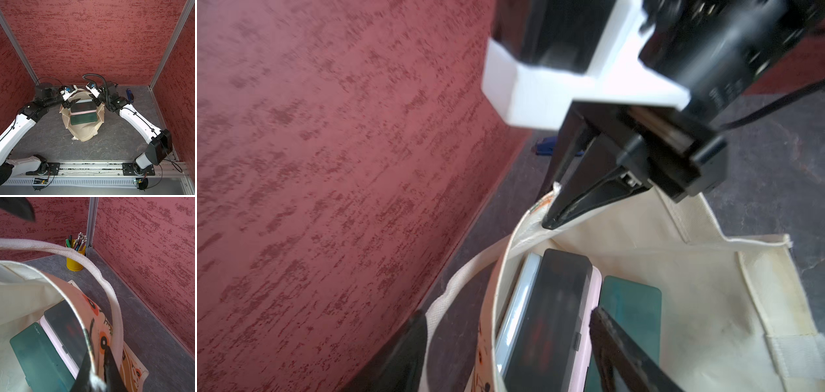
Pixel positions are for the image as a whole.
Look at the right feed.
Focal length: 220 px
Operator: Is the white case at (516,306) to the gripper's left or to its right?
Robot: Looks like right.
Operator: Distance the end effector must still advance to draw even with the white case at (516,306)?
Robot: 14.8 cm from the fingertips.
